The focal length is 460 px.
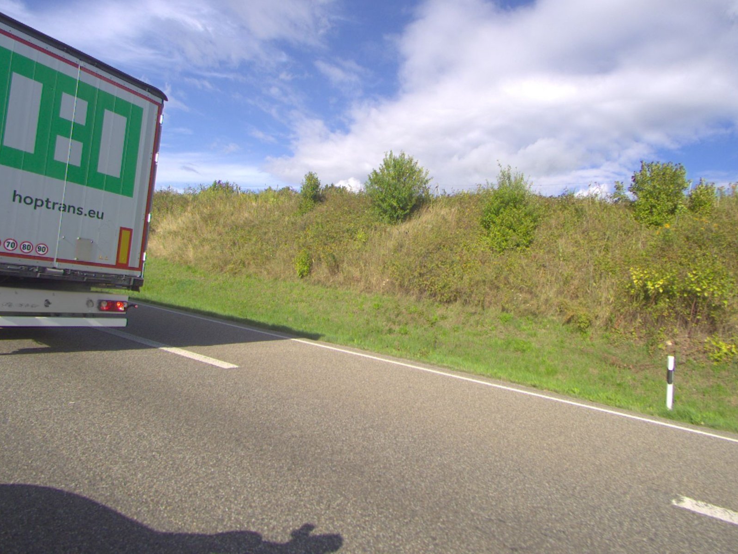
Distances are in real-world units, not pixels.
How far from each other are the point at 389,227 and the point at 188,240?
11.5 metres

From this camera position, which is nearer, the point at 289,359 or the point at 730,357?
the point at 289,359

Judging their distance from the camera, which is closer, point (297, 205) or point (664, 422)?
point (664, 422)

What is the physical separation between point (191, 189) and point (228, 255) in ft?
56.1

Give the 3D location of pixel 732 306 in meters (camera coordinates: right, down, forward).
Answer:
(10.17, 0.78, 12.58)

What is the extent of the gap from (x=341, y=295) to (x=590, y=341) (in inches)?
359

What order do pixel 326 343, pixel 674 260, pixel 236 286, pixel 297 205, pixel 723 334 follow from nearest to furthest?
pixel 326 343 → pixel 723 334 → pixel 674 260 → pixel 236 286 → pixel 297 205

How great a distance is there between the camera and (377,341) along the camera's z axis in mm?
14553

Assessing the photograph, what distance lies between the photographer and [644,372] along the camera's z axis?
1149cm

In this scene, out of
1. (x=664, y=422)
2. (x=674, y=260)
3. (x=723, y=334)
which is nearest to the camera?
(x=664, y=422)

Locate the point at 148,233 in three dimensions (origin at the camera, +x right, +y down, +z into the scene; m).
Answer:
(-3.46, -0.65, 7.21)

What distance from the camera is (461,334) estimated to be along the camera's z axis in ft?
46.8

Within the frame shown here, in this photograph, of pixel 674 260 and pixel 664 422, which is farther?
pixel 674 260

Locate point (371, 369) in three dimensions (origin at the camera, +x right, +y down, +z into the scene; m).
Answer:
(0.04, 1.67, 8.50)

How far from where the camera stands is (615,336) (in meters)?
12.9

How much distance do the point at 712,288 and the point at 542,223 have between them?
25.8 feet

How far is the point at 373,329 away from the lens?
15336 millimetres

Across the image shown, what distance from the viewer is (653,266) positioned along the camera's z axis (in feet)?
48.1

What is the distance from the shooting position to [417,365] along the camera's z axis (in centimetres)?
962

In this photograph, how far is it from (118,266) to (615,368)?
1153 cm

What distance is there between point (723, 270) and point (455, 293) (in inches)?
315

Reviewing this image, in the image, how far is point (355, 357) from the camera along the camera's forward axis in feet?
31.8

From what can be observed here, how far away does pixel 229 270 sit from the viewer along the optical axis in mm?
22024
